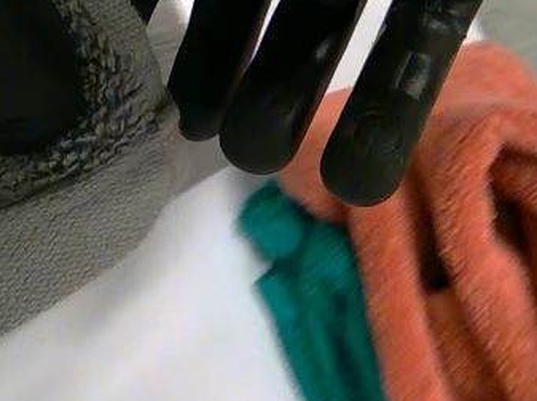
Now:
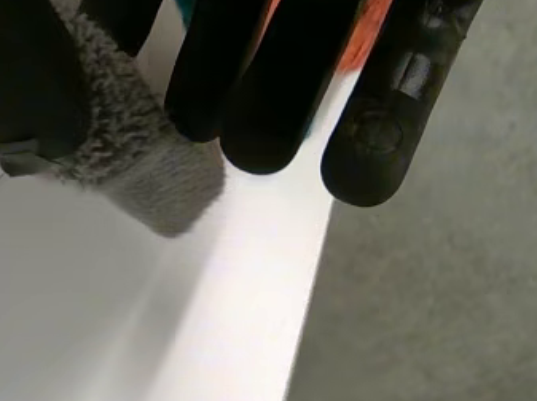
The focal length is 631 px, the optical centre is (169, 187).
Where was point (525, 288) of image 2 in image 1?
out of view
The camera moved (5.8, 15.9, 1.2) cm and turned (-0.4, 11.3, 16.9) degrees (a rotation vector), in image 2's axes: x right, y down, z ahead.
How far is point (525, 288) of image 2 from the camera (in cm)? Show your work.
Match in image 1: out of view, so can't triangulate
Estimated depth: about 78.8 cm
